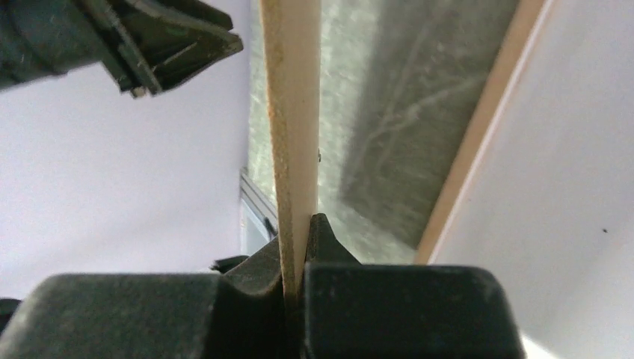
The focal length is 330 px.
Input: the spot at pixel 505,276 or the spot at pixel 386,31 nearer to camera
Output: the spot at pixel 505,276
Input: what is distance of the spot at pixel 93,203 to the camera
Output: approx. 57.3 centimeters
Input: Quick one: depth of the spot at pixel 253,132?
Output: approx. 63.8 centimeters
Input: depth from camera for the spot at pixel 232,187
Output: approx. 72.8 centimeters
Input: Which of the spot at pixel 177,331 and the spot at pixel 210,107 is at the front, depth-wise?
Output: the spot at pixel 177,331
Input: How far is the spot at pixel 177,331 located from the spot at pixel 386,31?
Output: approx. 33.8 centimeters
